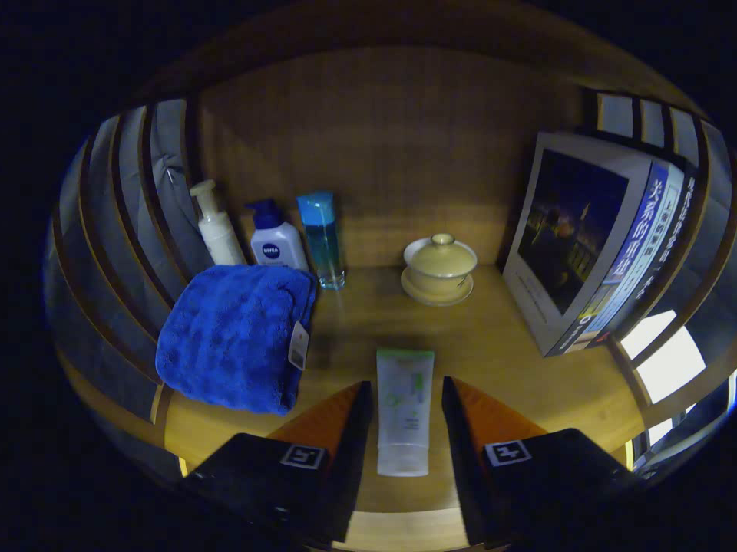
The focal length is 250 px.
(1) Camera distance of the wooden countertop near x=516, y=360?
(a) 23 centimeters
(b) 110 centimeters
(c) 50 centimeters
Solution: (a)
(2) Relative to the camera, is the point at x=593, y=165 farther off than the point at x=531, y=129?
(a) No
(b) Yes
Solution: (a)
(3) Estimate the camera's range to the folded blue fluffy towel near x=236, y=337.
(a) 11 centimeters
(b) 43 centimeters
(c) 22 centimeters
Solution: (c)
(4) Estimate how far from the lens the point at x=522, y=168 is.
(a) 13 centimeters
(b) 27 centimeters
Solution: (b)
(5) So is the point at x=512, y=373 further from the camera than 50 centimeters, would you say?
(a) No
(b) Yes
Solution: (a)
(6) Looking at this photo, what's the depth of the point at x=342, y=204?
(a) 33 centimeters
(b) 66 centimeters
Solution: (a)
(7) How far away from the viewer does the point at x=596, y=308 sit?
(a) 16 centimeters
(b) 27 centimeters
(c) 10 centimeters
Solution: (a)
